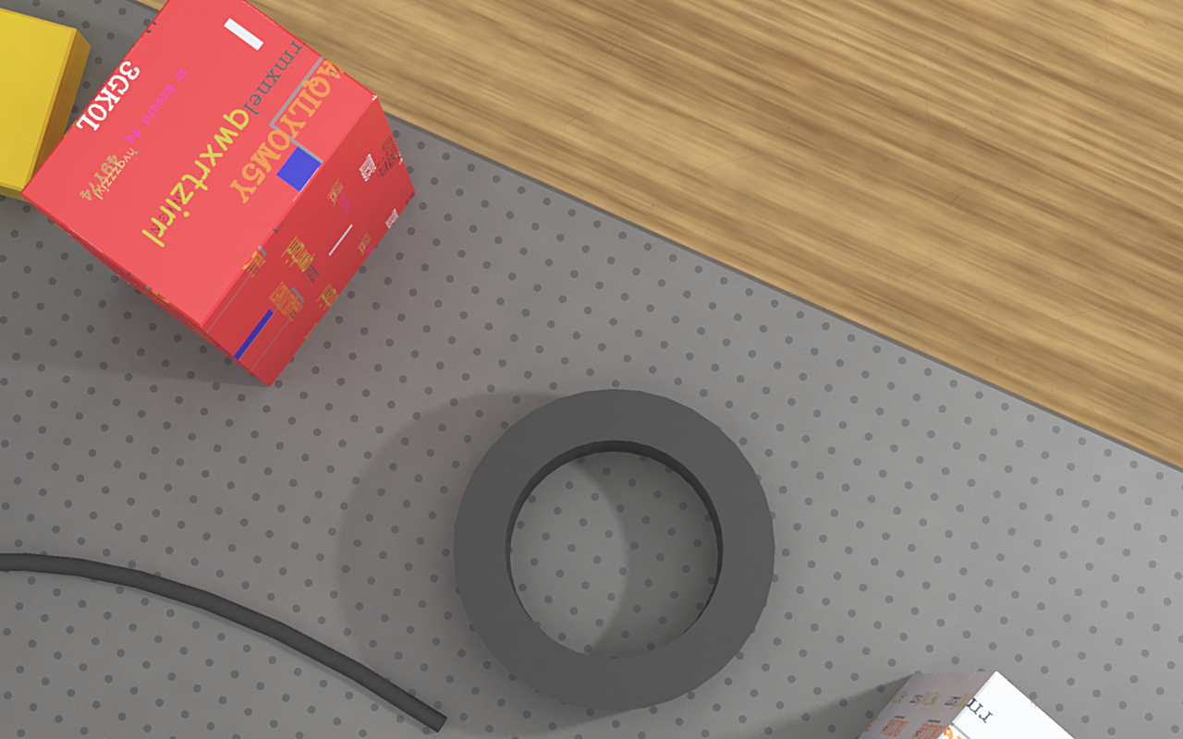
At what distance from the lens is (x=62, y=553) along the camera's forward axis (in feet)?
3.259

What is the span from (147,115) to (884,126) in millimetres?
1012

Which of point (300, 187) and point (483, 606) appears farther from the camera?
point (483, 606)

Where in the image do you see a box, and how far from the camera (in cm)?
[228, 178], 83.6 cm

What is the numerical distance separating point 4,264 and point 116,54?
89 millimetres

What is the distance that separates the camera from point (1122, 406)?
69.64 inches

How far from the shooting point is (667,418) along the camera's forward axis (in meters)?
0.949

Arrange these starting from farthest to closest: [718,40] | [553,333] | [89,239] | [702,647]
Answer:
[718,40]
[553,333]
[702,647]
[89,239]

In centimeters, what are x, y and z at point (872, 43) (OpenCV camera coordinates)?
(18.6, -21.6, 179.8)

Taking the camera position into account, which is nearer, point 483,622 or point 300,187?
point 300,187

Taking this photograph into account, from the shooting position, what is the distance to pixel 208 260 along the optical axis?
0.833 metres

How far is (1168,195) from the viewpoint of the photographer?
1.785 meters

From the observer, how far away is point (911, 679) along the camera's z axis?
0.976 metres

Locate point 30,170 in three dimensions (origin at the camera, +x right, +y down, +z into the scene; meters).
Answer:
(-0.202, -0.072, 0.980)

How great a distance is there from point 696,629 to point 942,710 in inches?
5.60

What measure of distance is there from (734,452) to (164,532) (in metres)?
0.214

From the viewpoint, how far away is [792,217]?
1785mm

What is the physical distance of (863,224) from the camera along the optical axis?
1784mm
